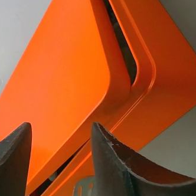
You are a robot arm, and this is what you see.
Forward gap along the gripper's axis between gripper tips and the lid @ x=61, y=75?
7.1 cm
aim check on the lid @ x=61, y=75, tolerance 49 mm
Yes
